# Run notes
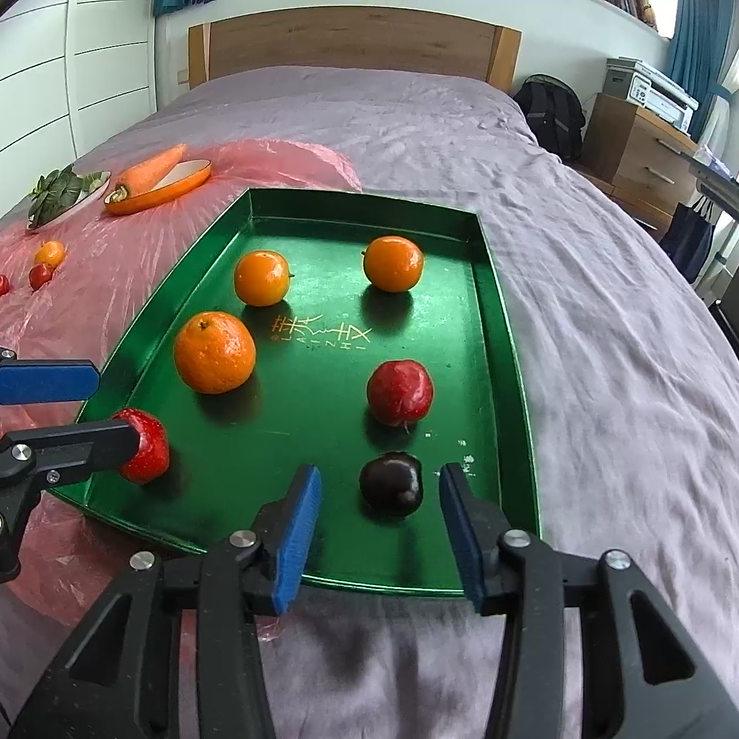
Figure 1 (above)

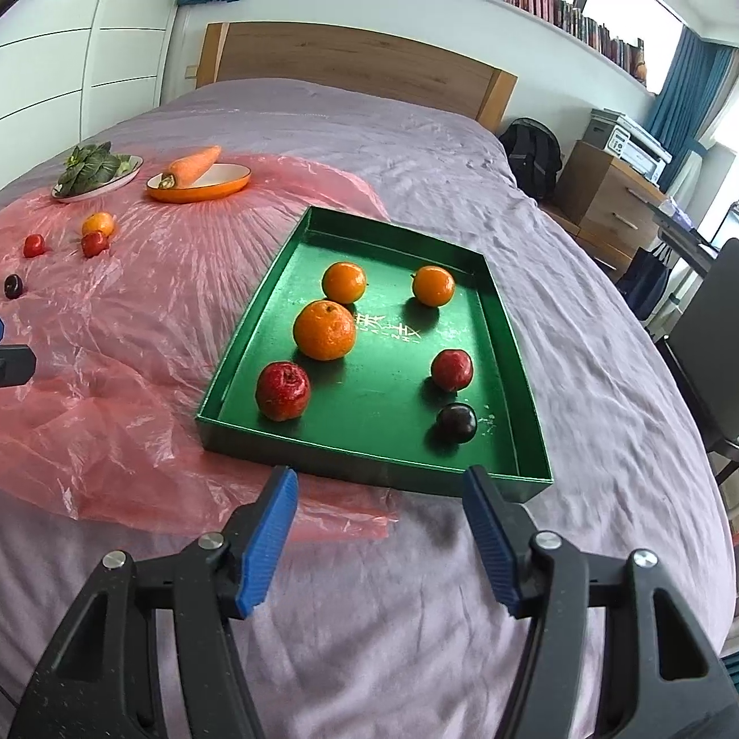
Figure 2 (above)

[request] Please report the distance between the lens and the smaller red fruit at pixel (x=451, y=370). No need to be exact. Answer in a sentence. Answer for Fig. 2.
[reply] That's 0.25 meters.
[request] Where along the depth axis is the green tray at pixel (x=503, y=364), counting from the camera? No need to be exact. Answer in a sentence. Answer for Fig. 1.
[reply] The depth is 0.19 meters.
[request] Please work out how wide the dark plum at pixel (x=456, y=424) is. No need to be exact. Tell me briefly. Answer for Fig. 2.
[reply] Close to 0.03 meters.
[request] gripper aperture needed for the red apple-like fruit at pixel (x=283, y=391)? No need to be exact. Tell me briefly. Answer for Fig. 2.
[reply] About 0.03 meters, judging by the image.
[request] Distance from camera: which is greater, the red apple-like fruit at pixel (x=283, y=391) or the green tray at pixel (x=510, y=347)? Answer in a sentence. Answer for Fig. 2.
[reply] I'd go with the green tray.
